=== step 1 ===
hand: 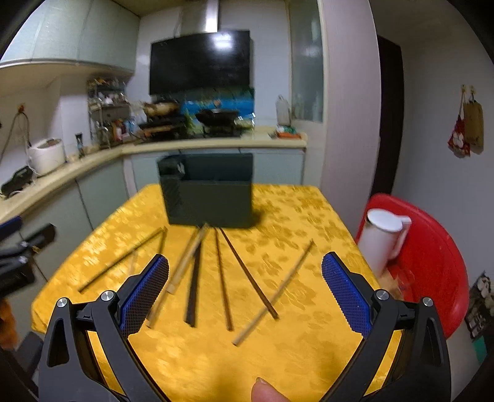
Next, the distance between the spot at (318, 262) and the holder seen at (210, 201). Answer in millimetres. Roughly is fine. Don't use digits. Two hundred fifty-three millimetres
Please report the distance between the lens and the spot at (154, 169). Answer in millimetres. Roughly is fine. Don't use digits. One thousand one hundred six millimetres
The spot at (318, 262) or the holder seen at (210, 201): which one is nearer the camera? The spot at (318, 262)
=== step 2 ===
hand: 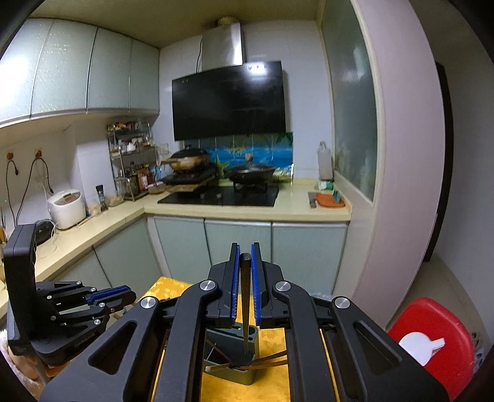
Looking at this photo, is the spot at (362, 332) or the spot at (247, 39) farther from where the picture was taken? The spot at (247, 39)
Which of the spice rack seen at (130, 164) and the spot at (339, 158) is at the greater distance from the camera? The spice rack seen at (130, 164)
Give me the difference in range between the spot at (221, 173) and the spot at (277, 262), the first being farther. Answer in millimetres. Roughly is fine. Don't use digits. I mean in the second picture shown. Five hundred seven millimetres
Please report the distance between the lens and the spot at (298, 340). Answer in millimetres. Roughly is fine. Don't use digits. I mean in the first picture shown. One hundred ninety-one millimetres
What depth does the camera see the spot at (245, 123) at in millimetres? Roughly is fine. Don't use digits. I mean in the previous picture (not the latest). One thousand five hundred five millimetres
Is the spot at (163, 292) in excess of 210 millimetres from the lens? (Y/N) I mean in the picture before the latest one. Y
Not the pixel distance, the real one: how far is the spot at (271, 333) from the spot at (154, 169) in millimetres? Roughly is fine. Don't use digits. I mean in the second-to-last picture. One thousand one hundred fifty-five millimetres
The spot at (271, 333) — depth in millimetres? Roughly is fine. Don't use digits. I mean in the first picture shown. Two hundred six millimetres
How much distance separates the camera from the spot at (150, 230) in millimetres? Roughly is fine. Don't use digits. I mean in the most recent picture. One thousand one hundred forty-six millimetres
